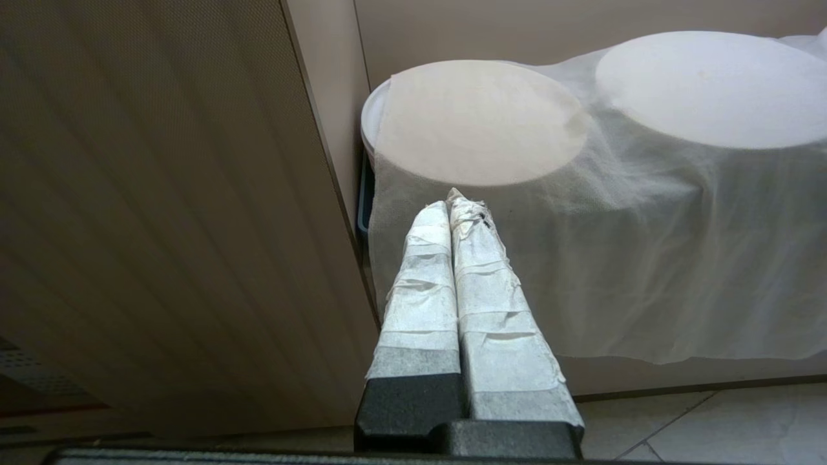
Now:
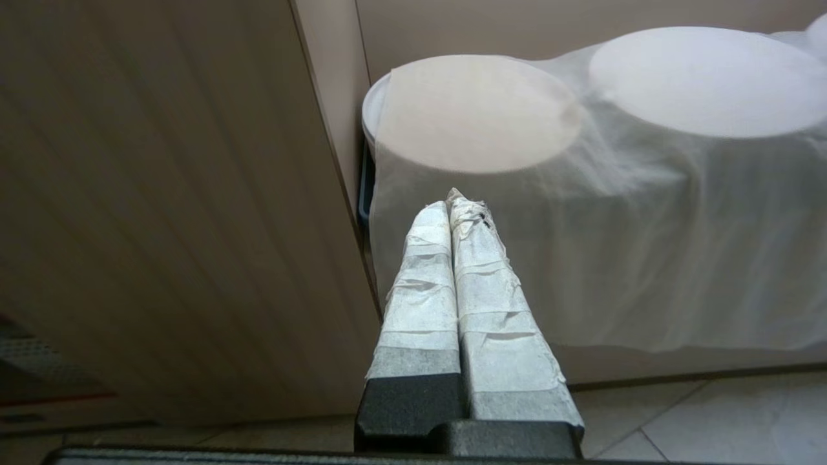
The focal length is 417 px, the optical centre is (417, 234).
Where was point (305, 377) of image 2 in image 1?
[303, 390]
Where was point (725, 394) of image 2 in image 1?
[732, 406]
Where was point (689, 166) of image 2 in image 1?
[700, 178]
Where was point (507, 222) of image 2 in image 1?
[511, 236]
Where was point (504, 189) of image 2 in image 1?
[509, 202]
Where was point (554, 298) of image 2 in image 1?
[558, 311]
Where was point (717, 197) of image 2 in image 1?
[729, 210]
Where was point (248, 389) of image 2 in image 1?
[245, 402]
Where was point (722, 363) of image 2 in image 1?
[729, 375]
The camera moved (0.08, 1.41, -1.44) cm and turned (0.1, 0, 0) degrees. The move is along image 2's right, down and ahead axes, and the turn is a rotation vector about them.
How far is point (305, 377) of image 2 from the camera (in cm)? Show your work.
Same point in image 1: (303, 390)
Lens distortion: small
Corrected for the turn = (303, 390) rotated by (-0.1, 0, 0) degrees = (303, 391)
Disparity in y = 391 − 377 = 14 px
Pixels from centre = 391 − 234 = 157 px
Depth = (focal length × move down − pixels from centre × move ahead) ÷ disparity = (417 × 1.41 − 157 × (-1.44)) ÷ 14 = (587.97 − (-226.08)) ÷ 14 = 814.05 ÷ 14 = 58.1 cm
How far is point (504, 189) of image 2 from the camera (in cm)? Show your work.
Same point in image 1: (509, 202)
Lens distortion: small
Corrected for the turn = (509, 202) rotated by (-0.1, 0, 0) degrees = (509, 203)
Disparity in y = 203 − 189 = 14 px
Pixels from centre = 203 − 234 = -31 px
Depth = (focal length × move down − pixels from centre × move ahead) ÷ disparity = (417 × 1.41 − (-31) × (-1.44)) ÷ 14 = (587.97 − 44.64) ÷ 14 = 543.33 ÷ 14 = 38.8 cm
